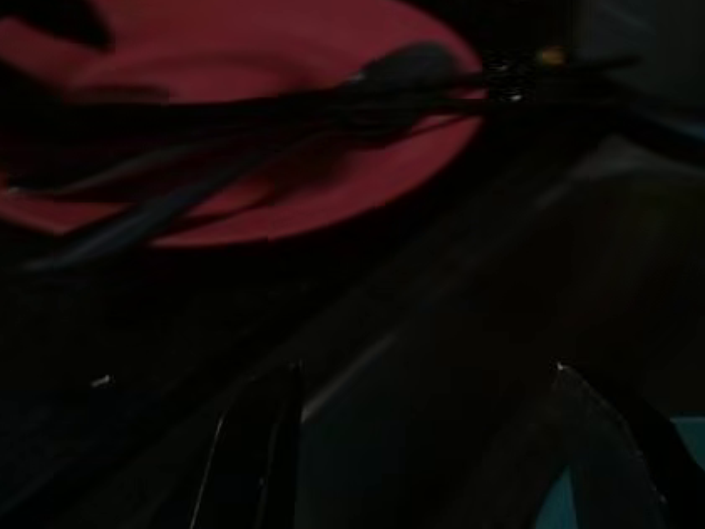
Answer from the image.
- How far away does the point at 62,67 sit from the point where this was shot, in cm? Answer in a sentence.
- From where the picture was taken, the point at 62,67 is about 29.9 cm away.
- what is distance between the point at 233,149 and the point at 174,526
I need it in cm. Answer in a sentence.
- The distance separating the point at 233,149 and the point at 174,526 is roughly 20.0 cm.
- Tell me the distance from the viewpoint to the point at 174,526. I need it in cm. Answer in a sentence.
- From the lens, the point at 174,526 is about 7.1 cm away.
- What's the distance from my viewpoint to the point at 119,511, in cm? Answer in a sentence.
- Relative to the camera, the point at 119,511 sits at a depth of 17.5 cm.
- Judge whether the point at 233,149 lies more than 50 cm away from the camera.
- nope
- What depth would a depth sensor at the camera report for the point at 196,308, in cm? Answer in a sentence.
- Looking through the camera, the point at 196,308 is about 20.5 cm away.
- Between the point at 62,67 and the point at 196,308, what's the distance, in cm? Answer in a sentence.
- The real-world distance between the point at 62,67 and the point at 196,308 is approximately 15.8 cm.
